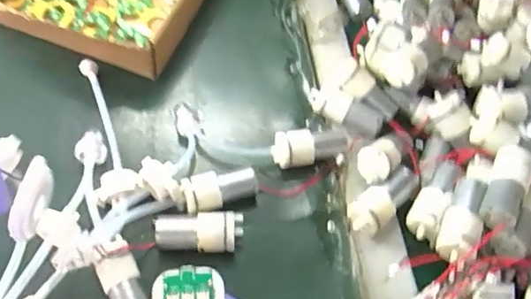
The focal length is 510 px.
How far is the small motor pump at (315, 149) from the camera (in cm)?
44.1
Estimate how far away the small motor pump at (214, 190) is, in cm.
41.1
